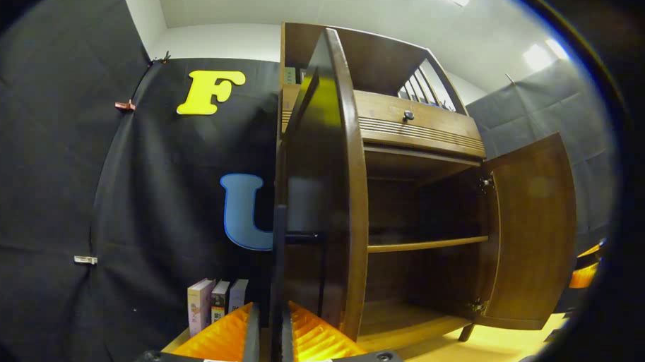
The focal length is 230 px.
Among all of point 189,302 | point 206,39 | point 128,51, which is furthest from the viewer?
point 206,39

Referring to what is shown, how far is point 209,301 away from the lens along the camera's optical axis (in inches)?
15.72

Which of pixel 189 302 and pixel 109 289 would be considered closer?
pixel 189 302

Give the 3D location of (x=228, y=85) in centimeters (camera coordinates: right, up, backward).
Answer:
(-40.5, 51.5, -89.9)

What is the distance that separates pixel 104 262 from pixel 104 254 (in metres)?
0.038

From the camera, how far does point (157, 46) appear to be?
0.882m

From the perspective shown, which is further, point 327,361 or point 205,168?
point 205,168

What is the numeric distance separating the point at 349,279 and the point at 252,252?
2.321 feet

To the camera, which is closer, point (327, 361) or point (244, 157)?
point (327, 361)

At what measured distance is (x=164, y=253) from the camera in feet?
1.971

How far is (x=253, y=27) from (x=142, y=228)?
5.058 feet

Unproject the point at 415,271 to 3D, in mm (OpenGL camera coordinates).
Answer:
(383, -378, -765)

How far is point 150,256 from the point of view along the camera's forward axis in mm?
573

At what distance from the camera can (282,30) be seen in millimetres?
611

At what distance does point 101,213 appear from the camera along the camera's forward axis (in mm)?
496

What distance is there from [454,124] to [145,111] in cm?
115.0

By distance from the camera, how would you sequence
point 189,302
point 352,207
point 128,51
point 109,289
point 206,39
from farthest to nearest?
1. point 206,39
2. point 128,51
3. point 109,289
4. point 189,302
5. point 352,207

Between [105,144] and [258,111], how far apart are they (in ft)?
2.161

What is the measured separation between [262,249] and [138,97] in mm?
956

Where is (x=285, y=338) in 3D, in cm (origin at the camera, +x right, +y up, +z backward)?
(-1.1, -7.9, -7.7)

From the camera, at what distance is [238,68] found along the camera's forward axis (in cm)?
95.4

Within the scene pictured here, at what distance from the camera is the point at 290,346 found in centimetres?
7.0

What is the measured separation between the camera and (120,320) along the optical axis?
410 millimetres
